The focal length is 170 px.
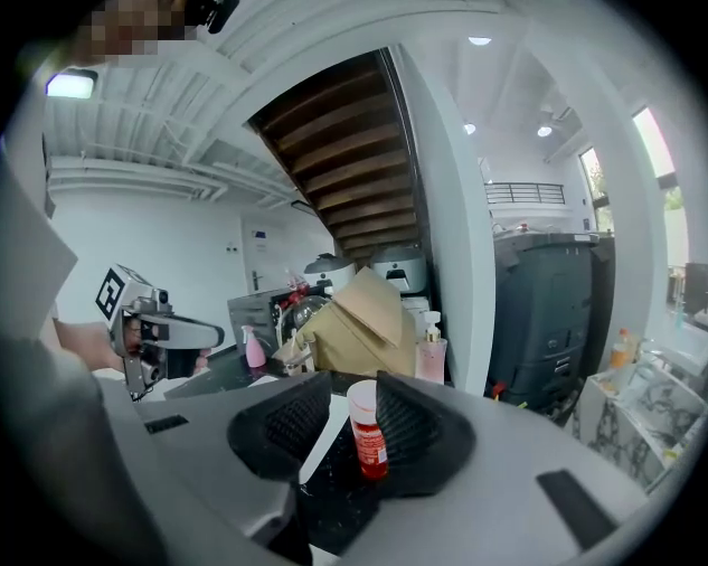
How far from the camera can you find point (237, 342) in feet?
3.55

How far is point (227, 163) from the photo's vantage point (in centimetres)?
140.1

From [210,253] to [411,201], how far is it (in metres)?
2.70

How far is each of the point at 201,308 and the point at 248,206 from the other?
1760 millimetres

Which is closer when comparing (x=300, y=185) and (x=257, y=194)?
(x=300, y=185)

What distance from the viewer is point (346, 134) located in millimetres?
1310

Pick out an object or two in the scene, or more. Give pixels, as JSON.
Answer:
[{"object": "red bottle", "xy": [366, 439]}]

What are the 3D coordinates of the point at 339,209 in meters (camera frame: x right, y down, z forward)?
(-0.200, -1.003, 2.188)

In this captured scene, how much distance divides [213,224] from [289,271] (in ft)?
5.88

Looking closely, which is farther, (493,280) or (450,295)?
(450,295)

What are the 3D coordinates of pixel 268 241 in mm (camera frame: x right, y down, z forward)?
(-1537, -760, 2814)

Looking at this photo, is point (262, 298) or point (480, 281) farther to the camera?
point (262, 298)

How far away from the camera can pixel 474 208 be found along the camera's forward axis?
54.3 cm

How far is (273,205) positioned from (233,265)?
130.5 centimetres

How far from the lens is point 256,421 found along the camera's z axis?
49mm

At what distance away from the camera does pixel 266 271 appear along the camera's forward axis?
8.986 ft

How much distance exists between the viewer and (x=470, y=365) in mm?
611

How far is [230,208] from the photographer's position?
2128mm
